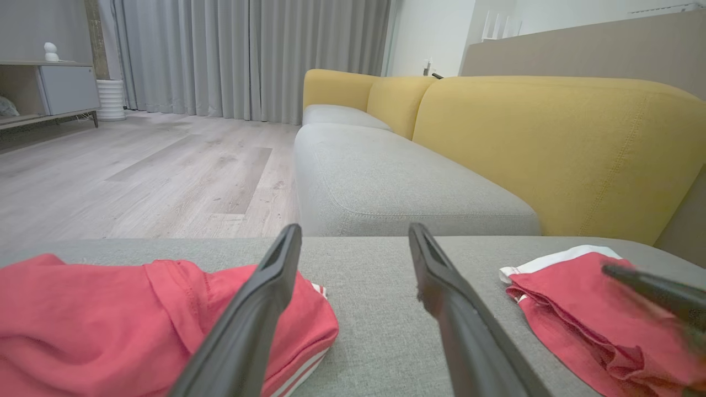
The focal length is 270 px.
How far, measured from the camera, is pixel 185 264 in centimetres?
18.8

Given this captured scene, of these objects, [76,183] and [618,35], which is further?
[76,183]

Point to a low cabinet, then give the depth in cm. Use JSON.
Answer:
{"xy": [55, 88], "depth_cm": 168.6}

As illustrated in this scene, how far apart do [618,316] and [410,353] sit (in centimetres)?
17.4

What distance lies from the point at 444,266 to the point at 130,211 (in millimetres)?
1337

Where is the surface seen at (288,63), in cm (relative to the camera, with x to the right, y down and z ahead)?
(-75.7, -171.7, 311.4)

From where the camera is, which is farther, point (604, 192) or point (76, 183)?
point (76, 183)

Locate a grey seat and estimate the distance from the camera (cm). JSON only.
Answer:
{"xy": [386, 182], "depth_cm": 64.3}

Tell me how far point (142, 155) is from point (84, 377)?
2.02 m

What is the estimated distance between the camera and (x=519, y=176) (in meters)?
0.81

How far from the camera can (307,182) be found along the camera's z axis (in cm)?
82.4

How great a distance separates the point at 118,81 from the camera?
231.7cm

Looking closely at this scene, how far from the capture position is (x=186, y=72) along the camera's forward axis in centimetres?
293.8

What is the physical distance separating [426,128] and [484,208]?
0.91 m

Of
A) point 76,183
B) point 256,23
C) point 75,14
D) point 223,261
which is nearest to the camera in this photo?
point 223,261

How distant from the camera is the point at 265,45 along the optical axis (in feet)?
9.82

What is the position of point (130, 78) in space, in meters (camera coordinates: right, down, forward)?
(-2.459, -1.462, 2.863)

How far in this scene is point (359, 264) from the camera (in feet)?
1.01

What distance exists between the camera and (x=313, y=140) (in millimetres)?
1067
